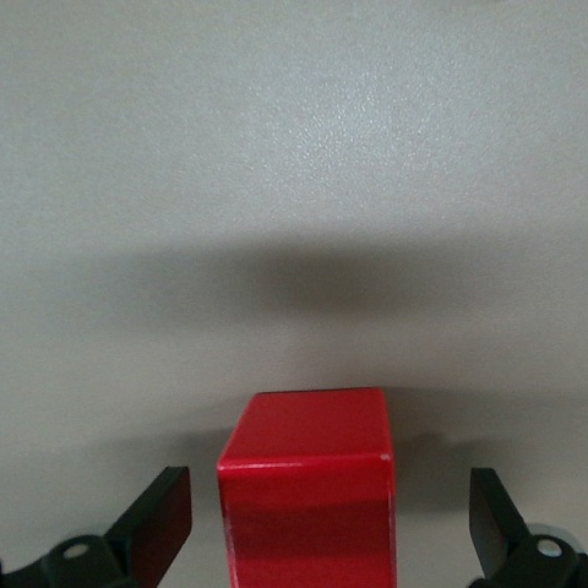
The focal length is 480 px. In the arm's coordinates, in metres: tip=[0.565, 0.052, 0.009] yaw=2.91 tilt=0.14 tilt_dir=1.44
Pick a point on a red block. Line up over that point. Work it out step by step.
Red block: pixel (306, 484)
Going straight down, the gripper lands at: (331, 478)
Offset right in the picture ≈ -0.005 m
Offset up in the picture ≈ 0.018 m
Picture right, in the arm's axes = (cos(yaw), sin(yaw)) = (cos(2.91), sin(2.91)) = (-0.973, 0.230)
Picture up, in the arm's axes = (-sin(yaw), cos(yaw)) = (-0.230, -0.973)
Move = offset right × picture right + offset up × picture up = -0.005 × (-0.973, 0.230) + 0.018 × (-0.230, -0.973) = (0.001, -0.019) m
Goal = tip + move = (0.565, 0.052) + (0.001, -0.019) = (0.566, 0.033) m
Distance to move = √(0.001² + (-0.019)²) = 0.019 m
Lined up to begin with (within 0.02 m)? 0.019 < 0.02, so yes
